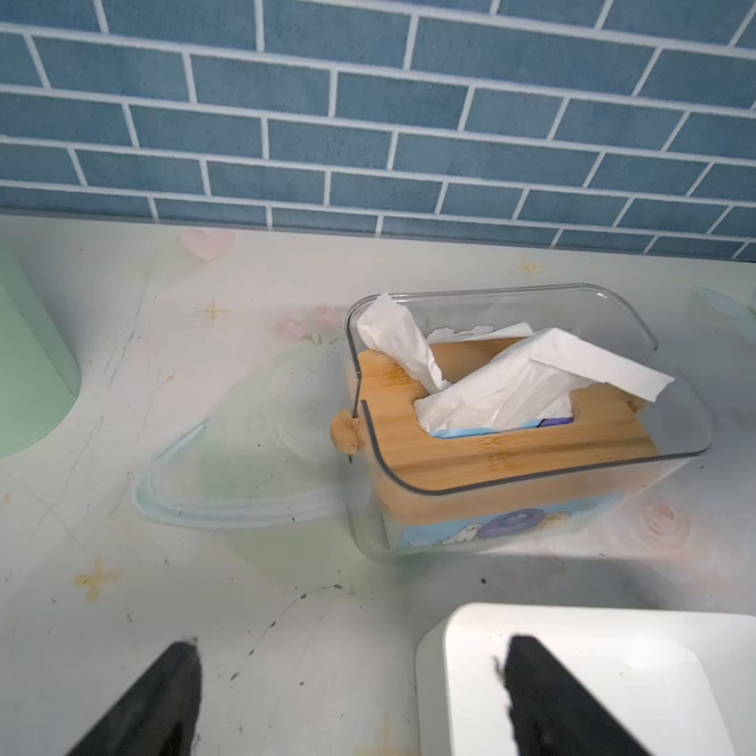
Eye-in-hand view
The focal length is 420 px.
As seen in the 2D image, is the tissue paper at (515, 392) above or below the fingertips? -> In the 2D image, the tissue paper at (515, 392) is above the fingertips.
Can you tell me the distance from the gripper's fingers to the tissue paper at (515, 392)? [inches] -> My estimate: 6.5 in.
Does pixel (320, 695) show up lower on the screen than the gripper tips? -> Yes.
